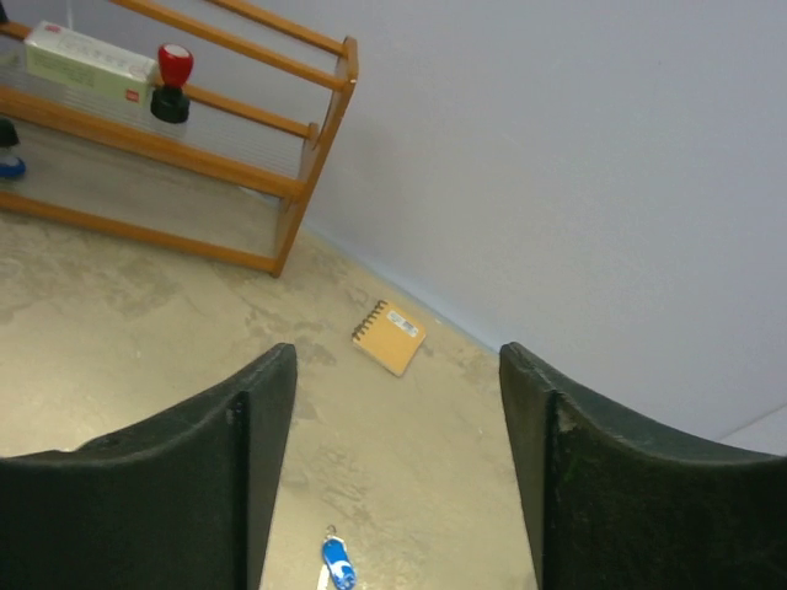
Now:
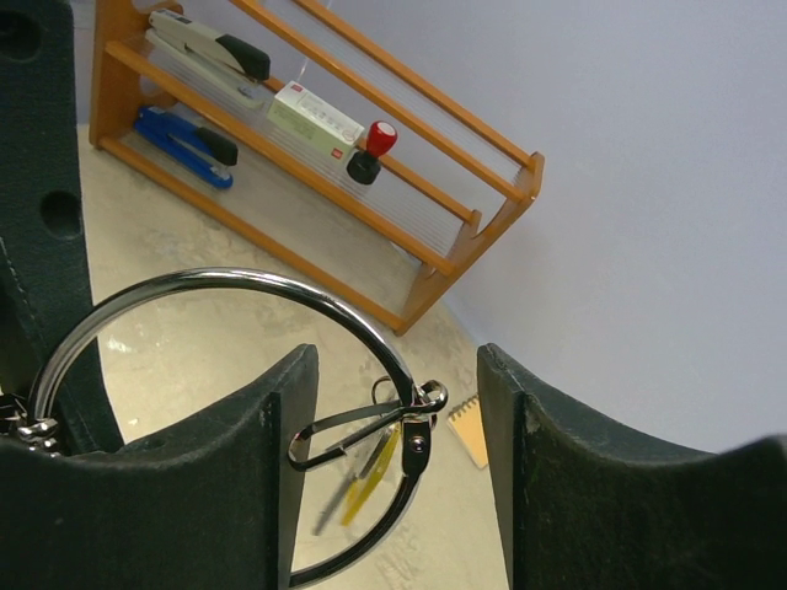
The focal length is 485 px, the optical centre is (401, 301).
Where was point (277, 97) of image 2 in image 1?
[29, 44]
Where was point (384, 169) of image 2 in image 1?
[194, 102]
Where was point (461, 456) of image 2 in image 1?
[378, 371]
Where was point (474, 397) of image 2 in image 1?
[372, 313]
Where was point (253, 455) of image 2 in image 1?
on the gripper
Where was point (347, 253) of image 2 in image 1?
[194, 211]
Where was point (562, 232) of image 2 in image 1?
[404, 121]
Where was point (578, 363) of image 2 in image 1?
[460, 247]
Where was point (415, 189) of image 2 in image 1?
[239, 118]
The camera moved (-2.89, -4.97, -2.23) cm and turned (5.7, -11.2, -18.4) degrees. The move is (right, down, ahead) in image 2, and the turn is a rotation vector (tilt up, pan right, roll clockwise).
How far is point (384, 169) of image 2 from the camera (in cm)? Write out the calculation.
In image 1: (194, 102)
Lens distortion: small
Corrected for the turn = (194, 102) rotated by (-5.7, 11.2, 18.4) degrees = (361, 128)
Parallax in y = 128 - 169 = -41 px
Pixels from centre = 128 - 301 = -173 px
Depth = (focal length · move down - pixels from centre · move ahead) / parallax = (485 · (-4.97) - (-173) · (-2.23)) / (-41) = (-2410.45 - 385.79) / (-41) = -2796.24 / (-41) = 68.2 cm
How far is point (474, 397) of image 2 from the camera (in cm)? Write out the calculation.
In image 1: (372, 313)
Lens distortion: small
Corrected for the turn = (372, 313) rotated by (-5.7, 11.2, 18.4) degrees = (456, 366)
Parallax in y = 366 - 397 = -31 px
Pixels from centre = 366 - 301 = 65 px
Depth = (focal length · move down - pixels from centre · move ahead) / parallax = (485 · (-4.97) - 65 · (-2.23)) / (-31) = (-2410.45 - (-144.95)) / (-31) = -2265.5 / (-31) = 73.1 cm
